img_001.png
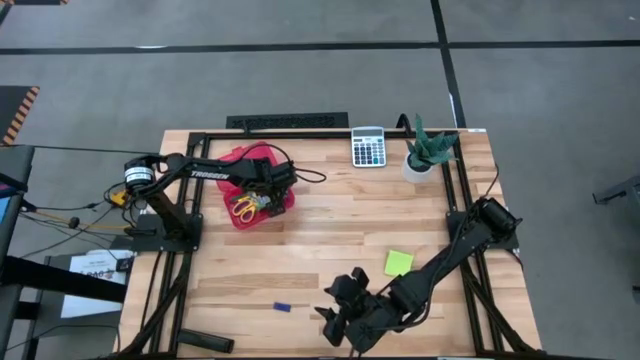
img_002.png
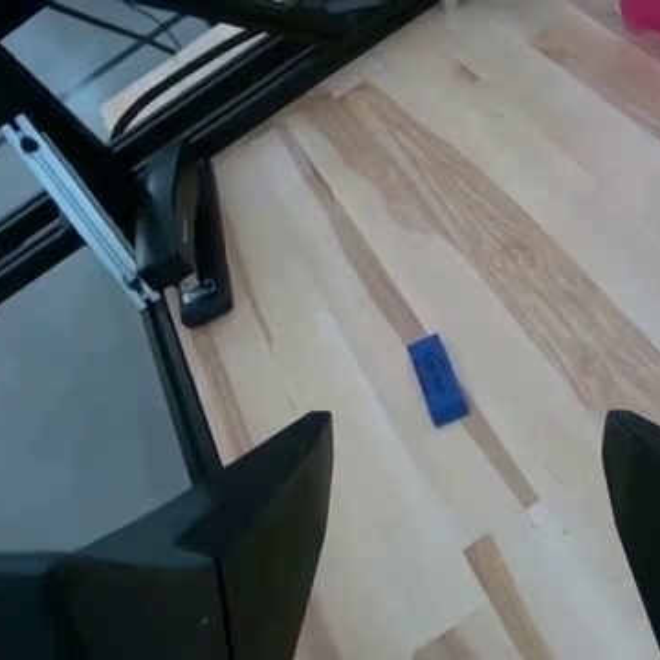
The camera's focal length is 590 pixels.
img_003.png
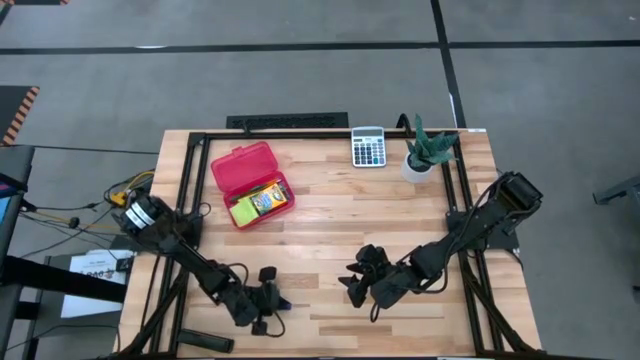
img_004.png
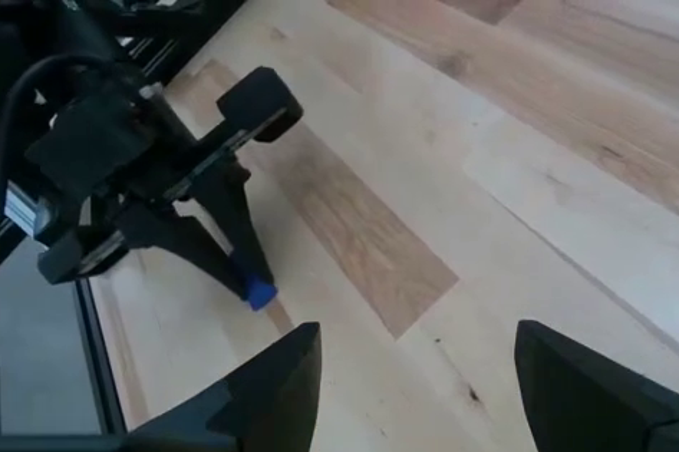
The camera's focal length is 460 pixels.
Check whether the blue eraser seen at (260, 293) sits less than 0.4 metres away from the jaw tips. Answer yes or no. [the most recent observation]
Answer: yes
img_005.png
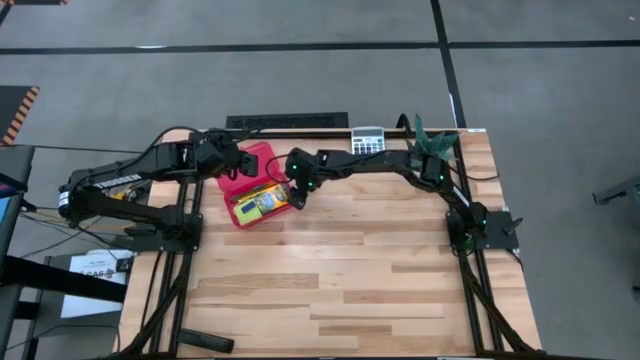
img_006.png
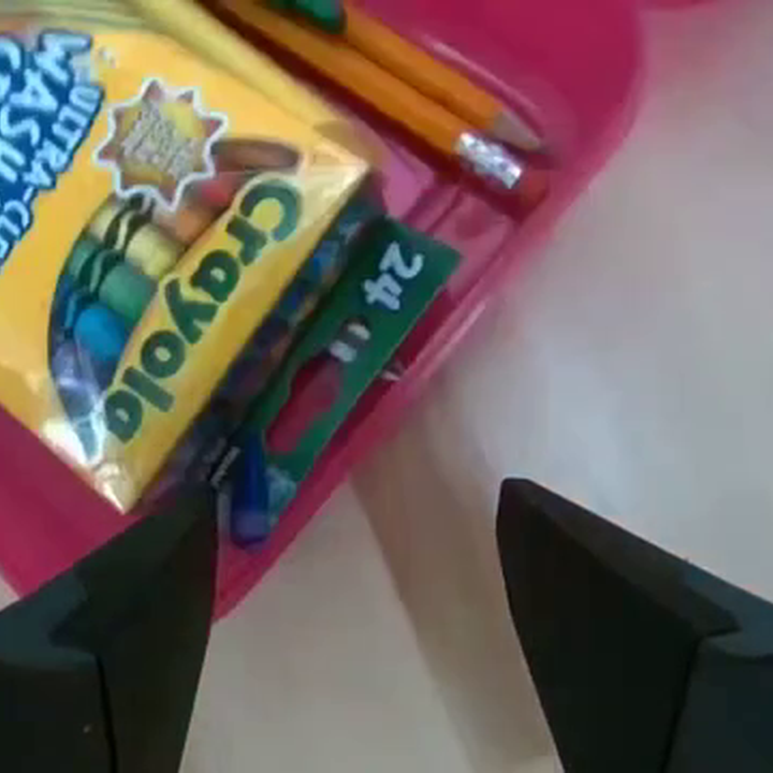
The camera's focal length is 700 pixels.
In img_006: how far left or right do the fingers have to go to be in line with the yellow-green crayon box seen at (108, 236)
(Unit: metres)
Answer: left 0.042 metres
